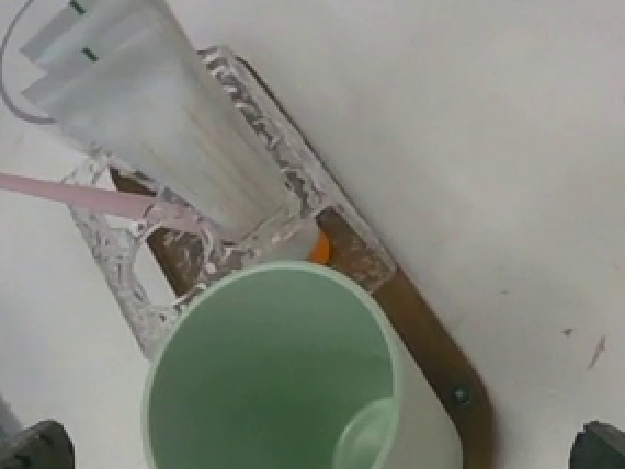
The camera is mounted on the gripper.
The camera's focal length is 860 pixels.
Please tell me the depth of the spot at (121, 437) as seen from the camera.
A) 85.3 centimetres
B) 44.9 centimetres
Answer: B
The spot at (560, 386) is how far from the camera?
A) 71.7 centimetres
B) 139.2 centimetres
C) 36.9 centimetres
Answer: C
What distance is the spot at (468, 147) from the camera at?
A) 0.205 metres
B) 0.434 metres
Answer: B
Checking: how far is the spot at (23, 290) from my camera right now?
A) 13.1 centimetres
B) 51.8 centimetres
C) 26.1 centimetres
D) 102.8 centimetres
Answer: B
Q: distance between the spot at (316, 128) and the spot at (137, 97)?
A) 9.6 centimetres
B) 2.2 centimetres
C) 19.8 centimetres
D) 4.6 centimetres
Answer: C
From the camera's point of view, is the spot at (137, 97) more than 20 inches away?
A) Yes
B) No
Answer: B
